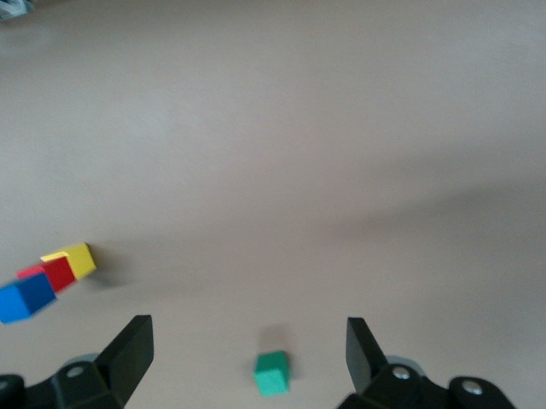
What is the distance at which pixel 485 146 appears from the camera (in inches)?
18.86

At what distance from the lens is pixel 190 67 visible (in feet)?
1.618

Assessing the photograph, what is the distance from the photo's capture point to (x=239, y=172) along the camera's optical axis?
1.719 feet

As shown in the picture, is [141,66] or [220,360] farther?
[220,360]

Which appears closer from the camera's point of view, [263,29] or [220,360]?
[263,29]

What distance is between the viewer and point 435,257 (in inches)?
20.67

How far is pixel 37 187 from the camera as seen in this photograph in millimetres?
564

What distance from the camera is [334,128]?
494 millimetres

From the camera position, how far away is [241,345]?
1.965 feet

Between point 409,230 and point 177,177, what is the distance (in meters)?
0.380

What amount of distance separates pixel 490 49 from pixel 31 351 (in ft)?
3.124

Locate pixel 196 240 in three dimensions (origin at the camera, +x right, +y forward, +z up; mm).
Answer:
(-133, 559, -59)

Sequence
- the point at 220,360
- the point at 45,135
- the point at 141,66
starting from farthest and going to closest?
the point at 220,360, the point at 45,135, the point at 141,66

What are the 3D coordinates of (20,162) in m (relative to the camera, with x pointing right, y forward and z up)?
(-0.433, 0.556, 0.074)

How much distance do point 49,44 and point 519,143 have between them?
72.3 cm

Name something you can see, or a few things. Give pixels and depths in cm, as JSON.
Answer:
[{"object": "green cube", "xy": [273, 373], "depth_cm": 55.1}]

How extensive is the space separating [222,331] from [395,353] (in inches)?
12.13

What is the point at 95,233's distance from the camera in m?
0.574
